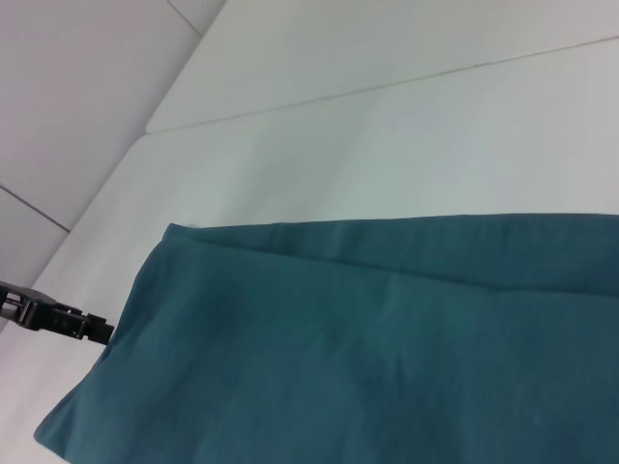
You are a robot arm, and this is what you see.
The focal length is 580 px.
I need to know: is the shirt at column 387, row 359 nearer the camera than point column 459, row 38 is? Yes
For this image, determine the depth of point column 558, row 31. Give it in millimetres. 422
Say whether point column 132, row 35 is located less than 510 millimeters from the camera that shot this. No
